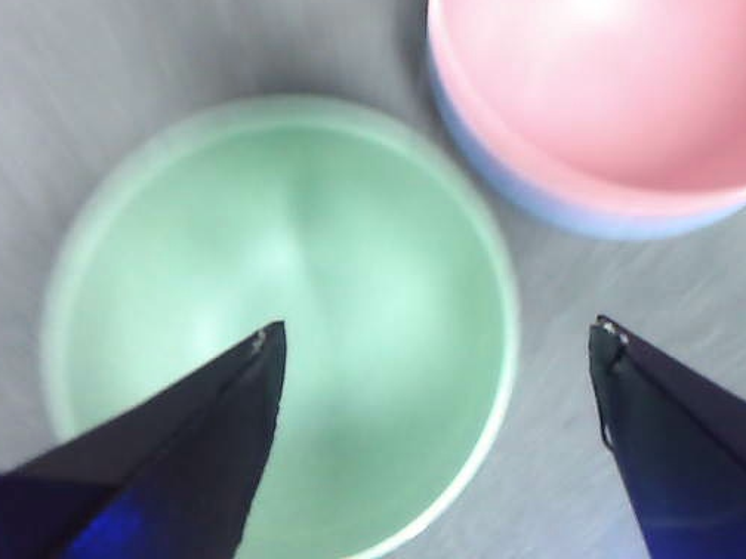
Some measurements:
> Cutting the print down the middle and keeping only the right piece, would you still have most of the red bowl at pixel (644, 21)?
yes
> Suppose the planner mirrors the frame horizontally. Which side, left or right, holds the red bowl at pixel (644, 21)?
left
